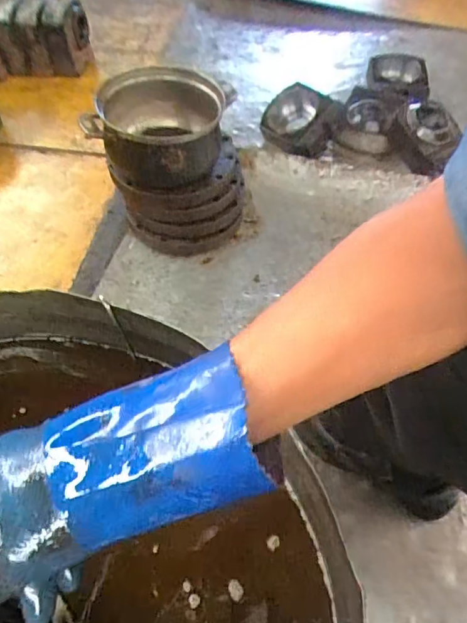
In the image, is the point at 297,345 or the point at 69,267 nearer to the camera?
the point at 297,345

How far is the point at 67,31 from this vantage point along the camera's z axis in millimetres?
1535

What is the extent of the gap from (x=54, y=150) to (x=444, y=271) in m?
1.421

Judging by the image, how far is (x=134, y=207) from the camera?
1.036 metres

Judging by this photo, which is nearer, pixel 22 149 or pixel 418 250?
pixel 418 250

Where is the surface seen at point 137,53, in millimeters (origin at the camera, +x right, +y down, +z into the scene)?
(-342, -924, 1775)

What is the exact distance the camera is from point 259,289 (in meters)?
1.061

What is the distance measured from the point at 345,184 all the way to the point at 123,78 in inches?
22.57

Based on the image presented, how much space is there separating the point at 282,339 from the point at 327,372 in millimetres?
31

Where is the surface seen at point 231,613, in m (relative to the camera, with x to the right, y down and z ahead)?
(-0.002, 0.249, 0.409)

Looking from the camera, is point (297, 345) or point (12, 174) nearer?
point (297, 345)

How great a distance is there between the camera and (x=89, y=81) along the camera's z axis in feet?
5.293

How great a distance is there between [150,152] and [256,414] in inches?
29.43

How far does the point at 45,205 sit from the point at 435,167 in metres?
0.961

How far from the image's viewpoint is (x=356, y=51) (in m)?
1.926

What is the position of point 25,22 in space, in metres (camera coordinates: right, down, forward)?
(-0.627, -0.869, 1.496)

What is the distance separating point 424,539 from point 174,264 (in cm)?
70.7

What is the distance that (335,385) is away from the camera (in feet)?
0.911

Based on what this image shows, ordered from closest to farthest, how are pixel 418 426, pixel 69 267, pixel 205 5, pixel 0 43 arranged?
pixel 418 426, pixel 69 267, pixel 0 43, pixel 205 5

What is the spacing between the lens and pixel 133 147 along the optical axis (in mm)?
906

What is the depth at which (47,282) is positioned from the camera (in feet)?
3.580

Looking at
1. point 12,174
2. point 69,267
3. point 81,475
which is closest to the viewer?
point 81,475

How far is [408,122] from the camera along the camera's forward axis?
1.384 metres
